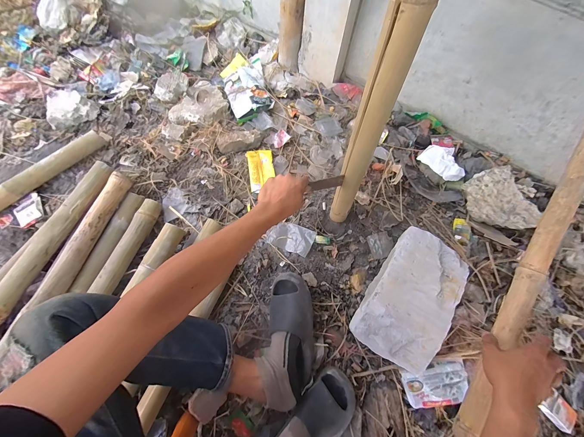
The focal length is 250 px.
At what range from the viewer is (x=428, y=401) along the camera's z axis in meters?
0.621

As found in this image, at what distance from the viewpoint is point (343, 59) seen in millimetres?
941

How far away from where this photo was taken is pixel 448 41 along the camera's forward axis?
745 mm

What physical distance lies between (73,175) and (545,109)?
1455 mm

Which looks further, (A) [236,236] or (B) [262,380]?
(B) [262,380]

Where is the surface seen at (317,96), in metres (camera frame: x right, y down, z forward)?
(0.104, -0.503, 1.029)

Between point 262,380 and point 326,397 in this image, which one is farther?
point 326,397

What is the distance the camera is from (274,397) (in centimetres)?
54.8

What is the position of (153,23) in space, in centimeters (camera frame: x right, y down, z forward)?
(-61.6, -86.4, 110.4)

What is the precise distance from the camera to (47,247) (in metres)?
0.650

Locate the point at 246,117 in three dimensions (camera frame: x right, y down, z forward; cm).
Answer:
(-17.4, -38.3, 94.5)

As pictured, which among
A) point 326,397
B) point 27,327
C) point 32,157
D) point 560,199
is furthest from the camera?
point 32,157

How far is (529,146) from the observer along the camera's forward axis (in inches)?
31.71

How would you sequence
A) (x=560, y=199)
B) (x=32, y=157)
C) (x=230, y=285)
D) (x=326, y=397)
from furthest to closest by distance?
(x=32, y=157) → (x=230, y=285) → (x=326, y=397) → (x=560, y=199)

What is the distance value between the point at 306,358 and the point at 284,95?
0.933m

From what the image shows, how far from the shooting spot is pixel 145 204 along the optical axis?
2.385ft

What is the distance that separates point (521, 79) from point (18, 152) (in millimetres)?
1577

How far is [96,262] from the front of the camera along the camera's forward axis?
686mm

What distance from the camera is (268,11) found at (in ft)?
3.302

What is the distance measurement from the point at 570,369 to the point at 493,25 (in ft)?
3.091

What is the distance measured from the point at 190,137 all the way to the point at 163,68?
1.460 feet

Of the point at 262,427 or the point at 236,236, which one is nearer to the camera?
the point at 236,236

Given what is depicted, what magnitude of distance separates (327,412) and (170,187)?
0.771 metres
